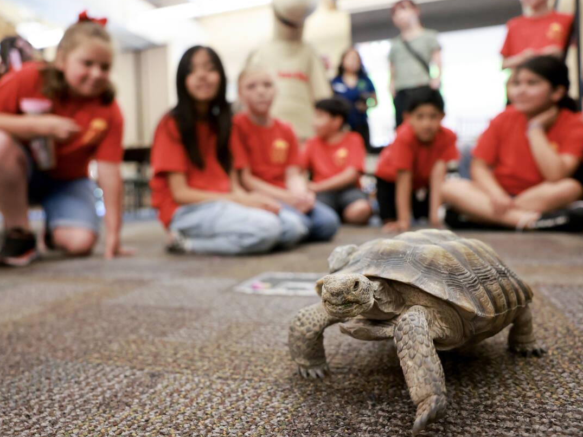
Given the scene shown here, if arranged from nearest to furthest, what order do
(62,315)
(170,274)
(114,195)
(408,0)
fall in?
(62,315) → (170,274) → (114,195) → (408,0)

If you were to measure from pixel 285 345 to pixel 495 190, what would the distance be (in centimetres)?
198

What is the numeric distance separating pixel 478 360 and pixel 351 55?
343cm

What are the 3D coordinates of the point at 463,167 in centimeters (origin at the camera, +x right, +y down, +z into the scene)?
(136, -40, 329)

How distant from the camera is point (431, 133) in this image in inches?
94.4

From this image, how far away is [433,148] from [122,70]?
22.1 ft

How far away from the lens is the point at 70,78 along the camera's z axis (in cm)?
166

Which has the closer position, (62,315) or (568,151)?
(62,315)

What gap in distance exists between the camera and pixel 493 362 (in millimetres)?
601

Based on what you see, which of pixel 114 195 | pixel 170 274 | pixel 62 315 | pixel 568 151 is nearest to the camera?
pixel 62 315

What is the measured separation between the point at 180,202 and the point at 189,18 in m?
6.88

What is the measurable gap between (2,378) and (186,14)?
799 centimetres

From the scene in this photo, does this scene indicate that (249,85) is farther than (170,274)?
Yes

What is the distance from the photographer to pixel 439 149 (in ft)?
8.37

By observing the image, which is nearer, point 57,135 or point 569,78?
point 57,135

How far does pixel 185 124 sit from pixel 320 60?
138cm

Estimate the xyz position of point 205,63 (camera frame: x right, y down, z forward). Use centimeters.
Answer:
(-36, -64, 176)

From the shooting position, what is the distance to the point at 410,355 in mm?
448

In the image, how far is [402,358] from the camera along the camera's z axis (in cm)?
46

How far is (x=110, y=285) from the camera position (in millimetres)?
1249

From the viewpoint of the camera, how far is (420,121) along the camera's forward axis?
2.36 m

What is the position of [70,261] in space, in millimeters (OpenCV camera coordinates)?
(-884, 170, 1728)

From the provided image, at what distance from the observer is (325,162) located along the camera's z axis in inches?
118
